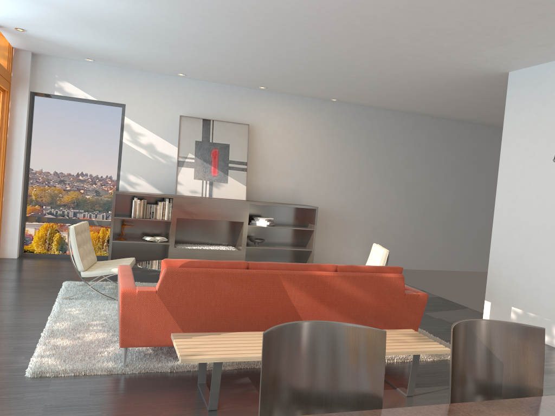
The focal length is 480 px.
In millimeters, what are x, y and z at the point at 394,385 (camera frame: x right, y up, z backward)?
(898, -1395, -3678)

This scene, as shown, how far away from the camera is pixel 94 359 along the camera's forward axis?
3648 millimetres

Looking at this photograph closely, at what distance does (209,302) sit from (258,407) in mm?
836

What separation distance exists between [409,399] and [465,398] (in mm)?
1657

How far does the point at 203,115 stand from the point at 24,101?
9.00 feet

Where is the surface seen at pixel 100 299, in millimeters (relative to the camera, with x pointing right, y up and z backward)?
(-1945, -1056, -5282)

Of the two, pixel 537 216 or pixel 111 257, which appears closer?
pixel 537 216

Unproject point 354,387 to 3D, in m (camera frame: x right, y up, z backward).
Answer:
(0.28, -0.68, -1.77)

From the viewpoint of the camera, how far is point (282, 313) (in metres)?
3.82

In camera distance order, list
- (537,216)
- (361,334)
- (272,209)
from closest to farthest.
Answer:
(361,334), (537,216), (272,209)

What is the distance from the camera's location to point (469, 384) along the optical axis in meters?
1.99

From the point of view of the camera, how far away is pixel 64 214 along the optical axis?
25.4 ft

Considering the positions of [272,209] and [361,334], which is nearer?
[361,334]

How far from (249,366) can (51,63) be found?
19.8 feet

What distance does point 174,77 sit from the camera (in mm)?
8092

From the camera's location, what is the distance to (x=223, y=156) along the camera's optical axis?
8.20 m

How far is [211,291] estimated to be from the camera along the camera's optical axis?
3584 mm

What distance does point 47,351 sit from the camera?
3680 mm

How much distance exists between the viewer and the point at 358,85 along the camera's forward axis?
24.8 feet

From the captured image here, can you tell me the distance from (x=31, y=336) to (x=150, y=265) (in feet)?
4.82

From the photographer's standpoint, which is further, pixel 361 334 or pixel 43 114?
pixel 43 114

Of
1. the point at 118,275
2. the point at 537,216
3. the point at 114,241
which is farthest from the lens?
the point at 114,241

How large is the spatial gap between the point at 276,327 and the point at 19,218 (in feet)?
22.7
